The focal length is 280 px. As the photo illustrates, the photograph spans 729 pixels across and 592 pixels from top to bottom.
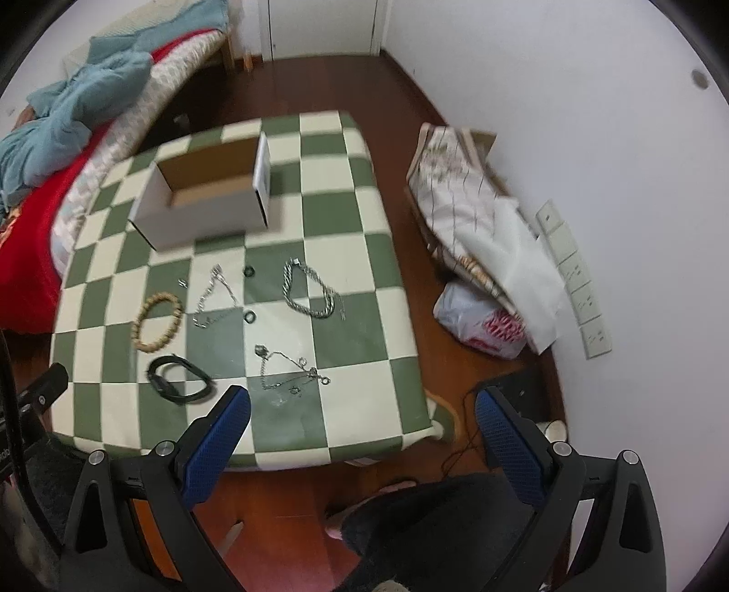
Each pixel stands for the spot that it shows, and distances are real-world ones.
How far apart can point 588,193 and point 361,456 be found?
0.744m

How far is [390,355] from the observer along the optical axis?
0.964 ft

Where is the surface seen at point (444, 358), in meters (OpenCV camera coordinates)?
(0.232, 0.140, 0.765)

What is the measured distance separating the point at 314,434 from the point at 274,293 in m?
0.160

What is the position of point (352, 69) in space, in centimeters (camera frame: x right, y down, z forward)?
(-7.1, -166.9, 142.3)

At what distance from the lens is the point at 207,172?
35.2 cm

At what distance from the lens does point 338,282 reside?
31.9 centimetres

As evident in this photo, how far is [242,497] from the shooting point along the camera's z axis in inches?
22.25

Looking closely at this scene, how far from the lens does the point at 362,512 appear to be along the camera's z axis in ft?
1.299

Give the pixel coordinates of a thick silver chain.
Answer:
(312, 296)

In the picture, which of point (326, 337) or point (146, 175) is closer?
point (326, 337)

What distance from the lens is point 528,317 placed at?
55.2 centimetres

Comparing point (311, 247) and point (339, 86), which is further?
point (339, 86)

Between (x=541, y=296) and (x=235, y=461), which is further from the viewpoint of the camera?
(x=541, y=296)

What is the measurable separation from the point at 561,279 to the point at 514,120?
0.554 meters

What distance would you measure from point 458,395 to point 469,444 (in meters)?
0.149

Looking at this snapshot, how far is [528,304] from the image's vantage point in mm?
542

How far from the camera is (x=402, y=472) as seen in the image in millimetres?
637
